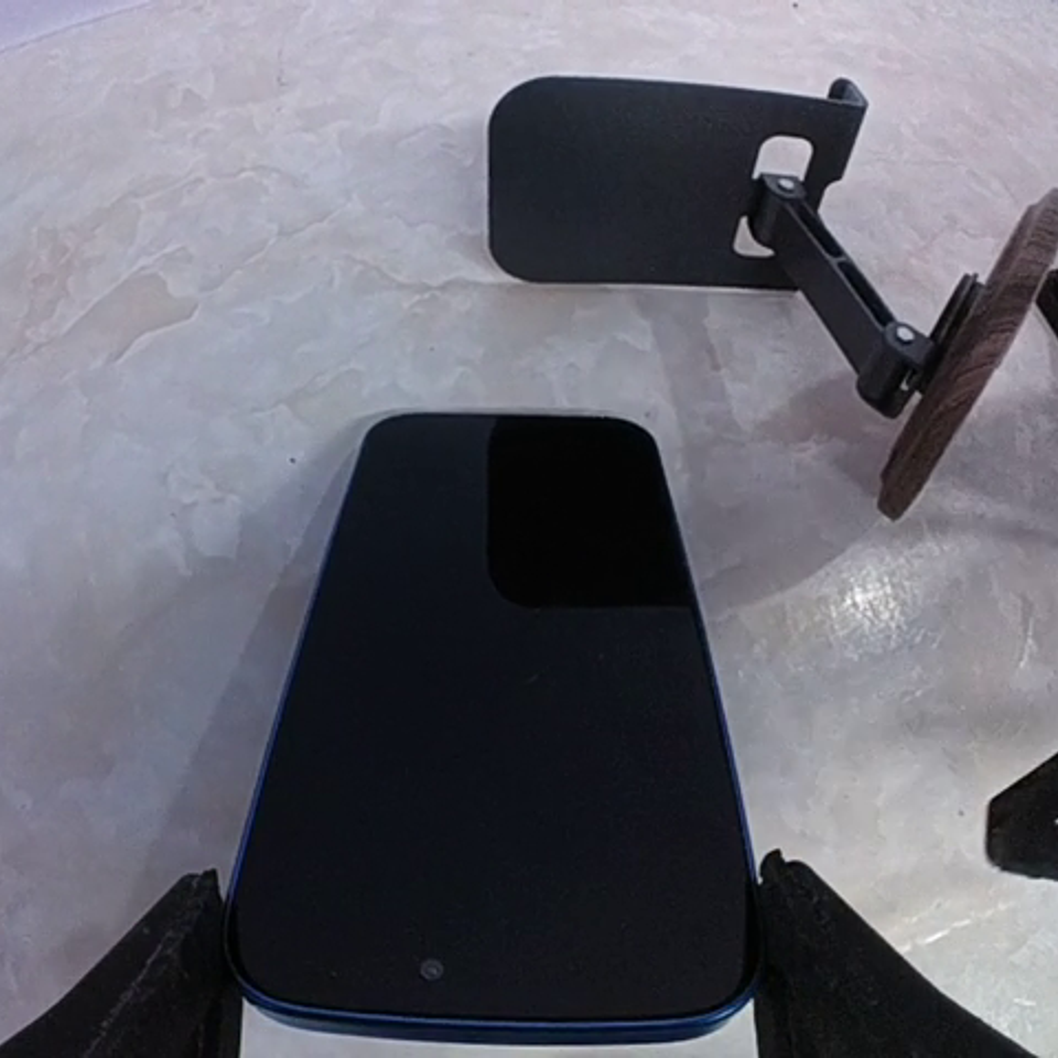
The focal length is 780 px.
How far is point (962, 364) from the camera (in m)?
0.13
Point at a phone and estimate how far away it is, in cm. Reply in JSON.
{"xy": [497, 847], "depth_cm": 9.8}
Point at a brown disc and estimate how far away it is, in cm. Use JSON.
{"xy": [977, 347], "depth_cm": 12.5}
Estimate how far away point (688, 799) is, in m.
0.10
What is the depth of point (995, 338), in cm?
12.2
